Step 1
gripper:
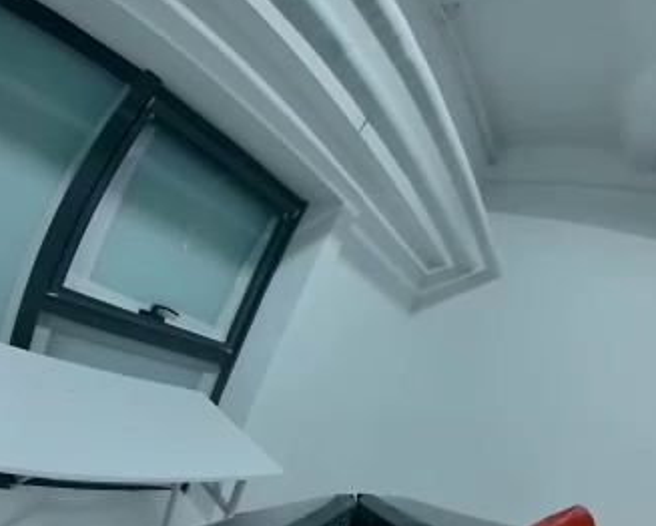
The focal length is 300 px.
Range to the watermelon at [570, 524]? Roughly 9 cm from the viewpoint.
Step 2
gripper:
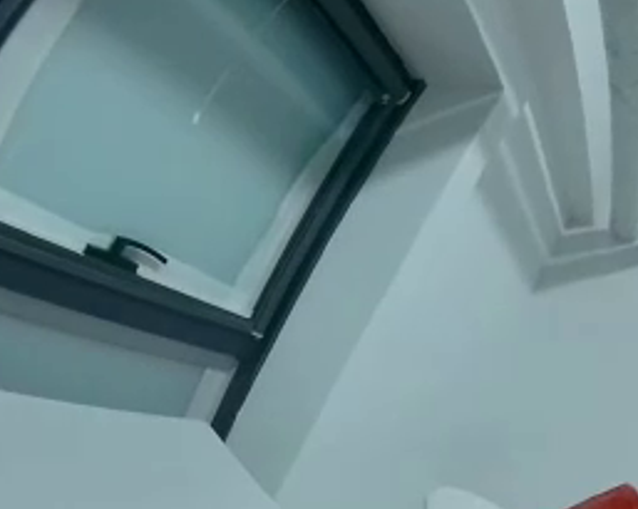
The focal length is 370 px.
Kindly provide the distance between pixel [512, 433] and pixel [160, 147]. My estimate is 152 cm.
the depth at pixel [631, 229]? Maybe 126 cm.
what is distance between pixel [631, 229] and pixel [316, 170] Best guess: 132 cm.
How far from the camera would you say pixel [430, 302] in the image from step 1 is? Roughly 198 cm.
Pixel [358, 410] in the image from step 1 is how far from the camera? Somewhere near 174 cm.
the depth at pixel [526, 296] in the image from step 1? Roughly 159 cm.
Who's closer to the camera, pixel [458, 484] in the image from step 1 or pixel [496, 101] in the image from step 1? Closer: pixel [458, 484] in the image from step 1
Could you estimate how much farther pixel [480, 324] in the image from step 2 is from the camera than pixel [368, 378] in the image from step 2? Pixel [480, 324] in the image from step 2 sits 40 cm further back.
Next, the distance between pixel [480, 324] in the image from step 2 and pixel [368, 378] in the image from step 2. That's roughly 62 cm.
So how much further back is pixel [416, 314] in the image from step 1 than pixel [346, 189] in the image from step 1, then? It's 55 cm farther away.
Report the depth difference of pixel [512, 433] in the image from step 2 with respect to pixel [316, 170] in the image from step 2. About 22 cm further away.
